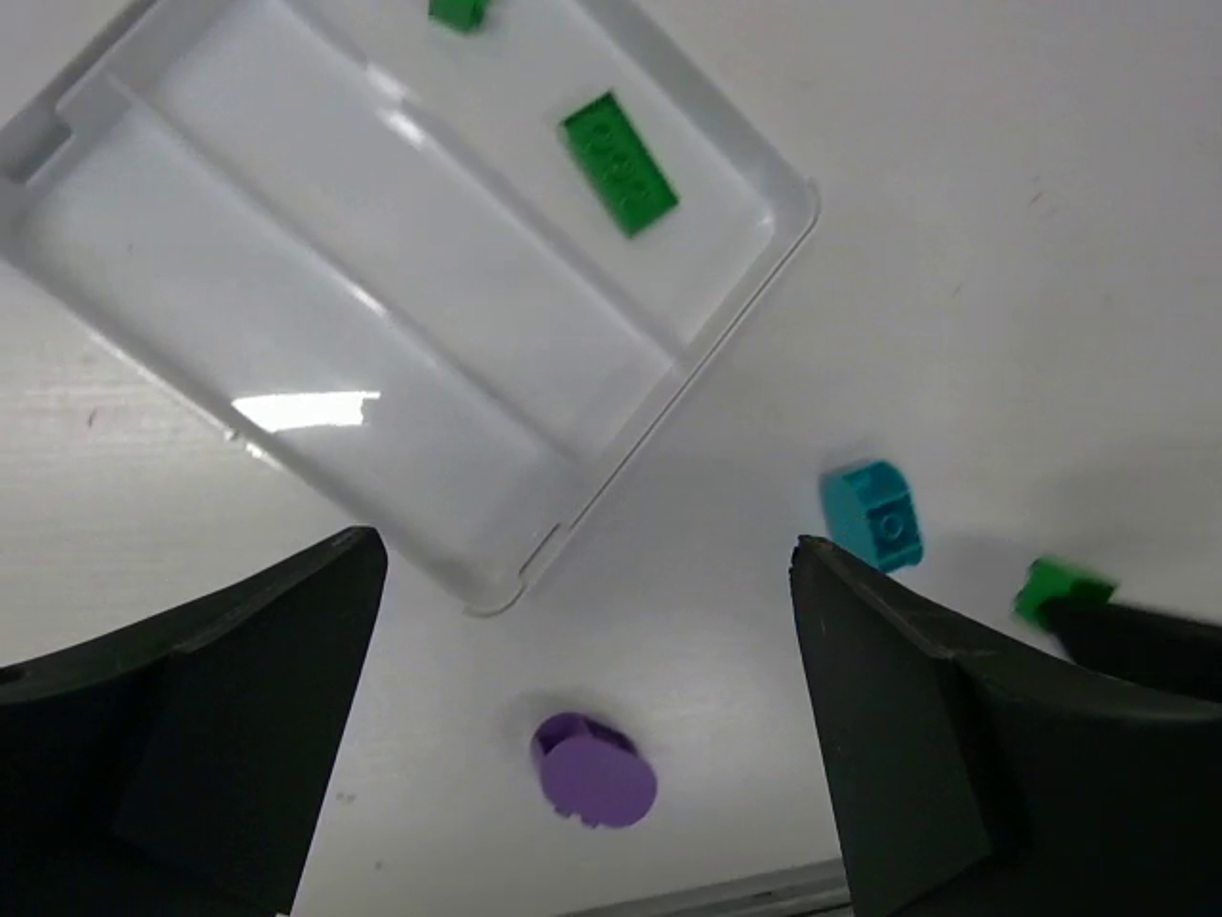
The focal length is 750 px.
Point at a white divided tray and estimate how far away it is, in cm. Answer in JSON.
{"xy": [319, 209], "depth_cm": 34.2}
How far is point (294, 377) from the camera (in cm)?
34.4
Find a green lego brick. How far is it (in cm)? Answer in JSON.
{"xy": [608, 148], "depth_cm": 36.4}
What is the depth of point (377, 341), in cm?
35.3
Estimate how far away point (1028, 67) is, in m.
0.45
